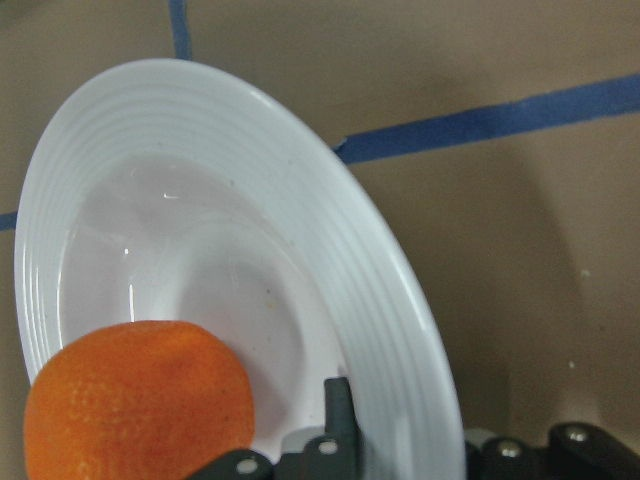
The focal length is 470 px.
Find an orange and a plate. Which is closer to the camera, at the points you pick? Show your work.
Orange: at (141, 400), depth ≈ 13.7 cm
Plate: at (181, 199), depth ≈ 17.0 cm
Compare the depths: 13.7 < 17.0
Closer: orange
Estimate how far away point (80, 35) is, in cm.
22.6
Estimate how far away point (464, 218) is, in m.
0.15
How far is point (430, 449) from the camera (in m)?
0.11
